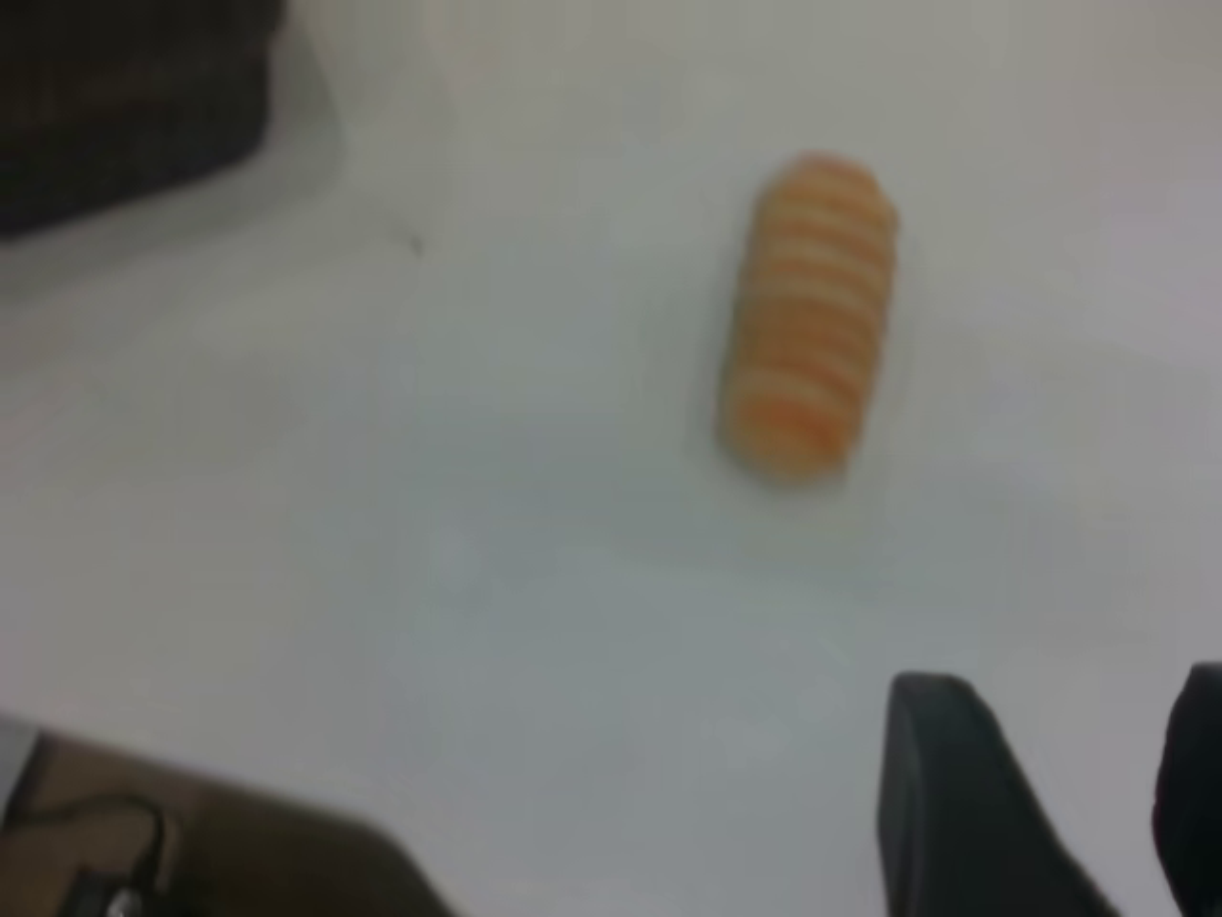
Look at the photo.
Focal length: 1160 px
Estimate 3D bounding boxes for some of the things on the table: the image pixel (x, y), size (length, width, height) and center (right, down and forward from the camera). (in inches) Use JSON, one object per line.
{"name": "orange striped roll", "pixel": [820, 266], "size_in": [5.7, 2.4, 1.6], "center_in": [3.2, -2.2, 19.1]}

